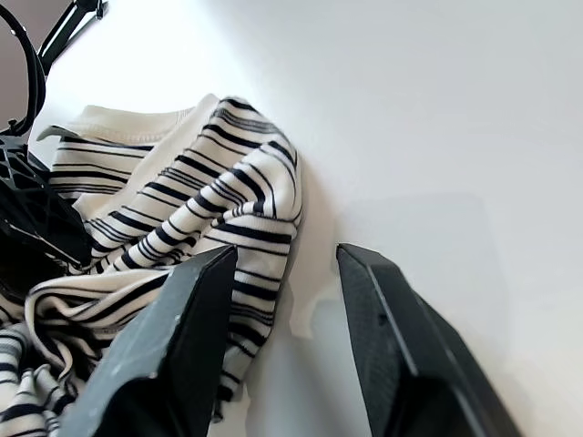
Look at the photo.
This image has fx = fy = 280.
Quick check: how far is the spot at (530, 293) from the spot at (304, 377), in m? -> 0.075 metres.
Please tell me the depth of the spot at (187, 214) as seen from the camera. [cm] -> 11.9 centimetres.
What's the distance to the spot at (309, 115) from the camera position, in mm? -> 137 millimetres.
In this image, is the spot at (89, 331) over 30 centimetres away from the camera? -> No.
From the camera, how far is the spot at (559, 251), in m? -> 0.082 metres.
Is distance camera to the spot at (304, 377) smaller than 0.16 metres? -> Yes.
